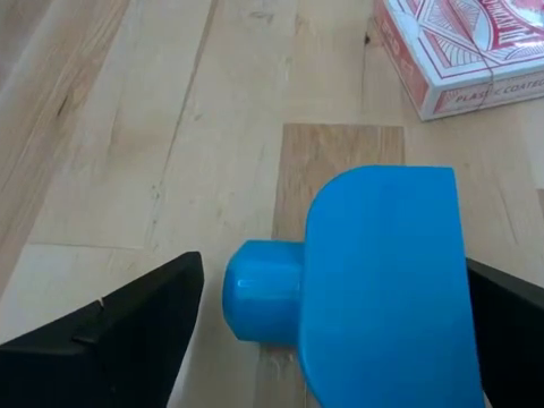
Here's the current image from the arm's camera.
### Estimate depth: the blue brick at (381, 282). Use centimetres. No need to be exact.
8

### Checking: how far is the point at (210, 345) from my camera right now in centimetres? No need to be exact.
11

### Which one is more distant from the lens: the point at (221, 214) or the point at (297, 23)?
point at (297, 23)

### Depth estimate for the point at (77, 169), please. Use centimetres. No need to be exact.
15

